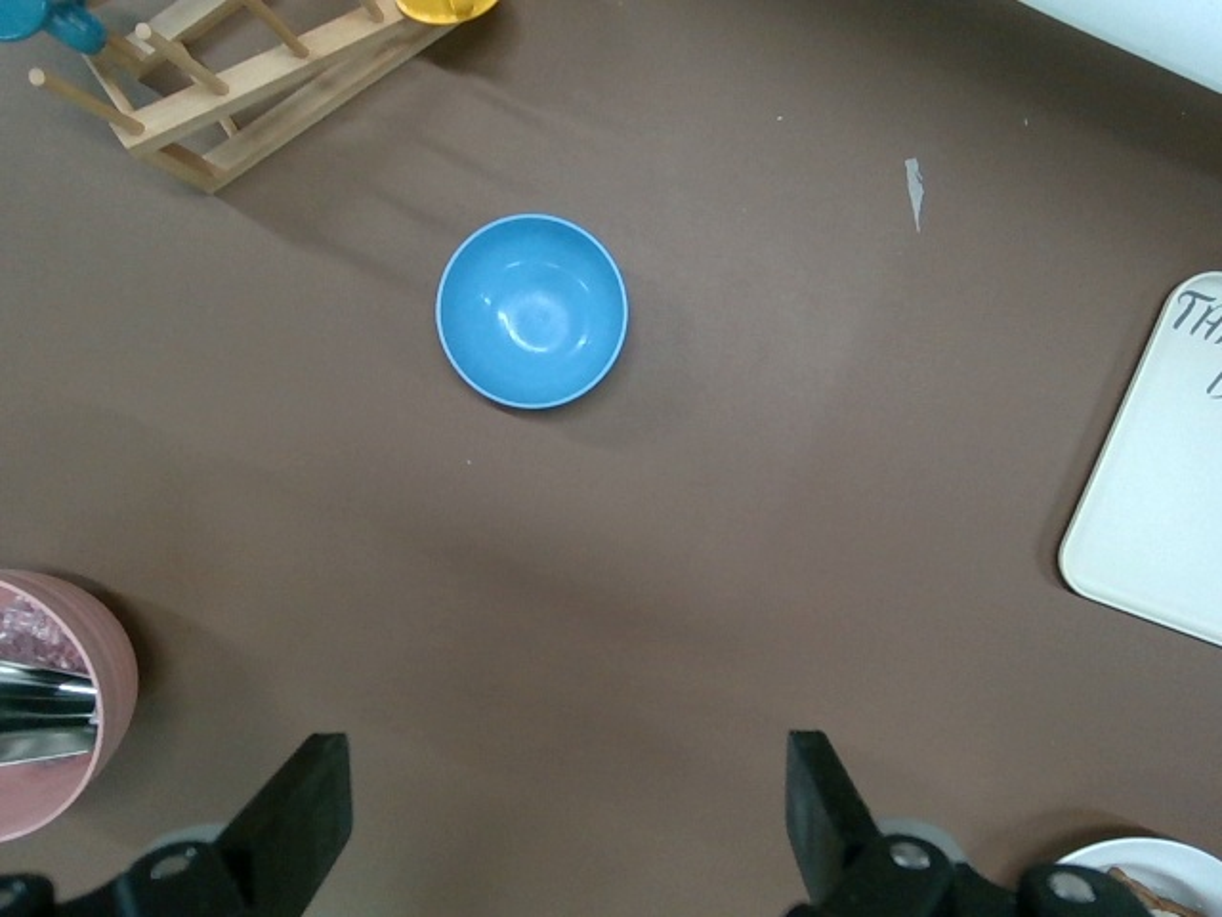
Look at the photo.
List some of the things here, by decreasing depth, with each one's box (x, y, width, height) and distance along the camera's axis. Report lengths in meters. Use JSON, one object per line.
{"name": "white plate", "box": [1060, 839, 162, 78], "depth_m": 0.582}
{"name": "white tray", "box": [1060, 273, 162, 373], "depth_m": 0.577}
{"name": "wooden rack", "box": [31, 0, 422, 193], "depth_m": 0.555}
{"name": "blue bowl", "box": [437, 214, 191, 195], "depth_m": 0.553}
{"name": "metal utensil", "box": [0, 726, 97, 40], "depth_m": 0.551}
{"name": "metal utensil", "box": [0, 661, 95, 36], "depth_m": 0.548}
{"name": "pink cup", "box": [0, 571, 137, 271], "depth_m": 0.544}

